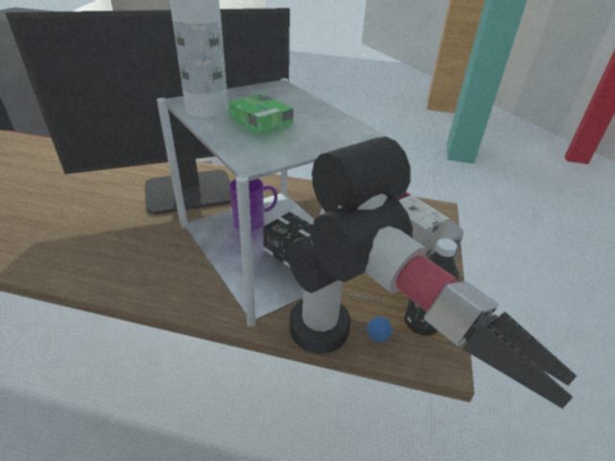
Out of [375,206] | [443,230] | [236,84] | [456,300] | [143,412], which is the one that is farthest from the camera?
[143,412]

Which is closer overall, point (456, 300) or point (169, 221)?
point (456, 300)

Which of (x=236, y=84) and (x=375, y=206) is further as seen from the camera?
(x=236, y=84)

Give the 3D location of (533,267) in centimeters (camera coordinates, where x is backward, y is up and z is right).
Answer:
(-199.0, -18.1, 110.8)

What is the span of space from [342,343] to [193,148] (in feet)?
2.000

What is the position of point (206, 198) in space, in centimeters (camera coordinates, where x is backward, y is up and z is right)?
(-104.1, 8.2, -26.0)

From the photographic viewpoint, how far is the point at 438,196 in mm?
2478

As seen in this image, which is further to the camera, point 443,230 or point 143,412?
point 143,412

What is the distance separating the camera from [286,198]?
106.2cm

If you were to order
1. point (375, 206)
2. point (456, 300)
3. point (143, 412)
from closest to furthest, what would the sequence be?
point (456, 300), point (375, 206), point (143, 412)

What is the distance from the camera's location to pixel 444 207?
3.504 ft

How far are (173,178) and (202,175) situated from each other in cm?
26.1

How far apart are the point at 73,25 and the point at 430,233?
2.570ft

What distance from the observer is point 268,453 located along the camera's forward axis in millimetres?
1249

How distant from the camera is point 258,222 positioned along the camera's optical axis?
940mm

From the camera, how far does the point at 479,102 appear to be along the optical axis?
101.97 inches

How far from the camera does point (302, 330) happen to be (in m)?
0.687

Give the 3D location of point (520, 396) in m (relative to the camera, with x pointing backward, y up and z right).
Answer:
(-1.437, -0.586, 0.753)

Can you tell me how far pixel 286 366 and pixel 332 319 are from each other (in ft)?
2.943

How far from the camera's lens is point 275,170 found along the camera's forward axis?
58.1 centimetres

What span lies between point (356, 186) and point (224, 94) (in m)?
0.397

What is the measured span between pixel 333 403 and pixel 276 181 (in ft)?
2.589

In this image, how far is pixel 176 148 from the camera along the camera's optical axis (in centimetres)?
99.3
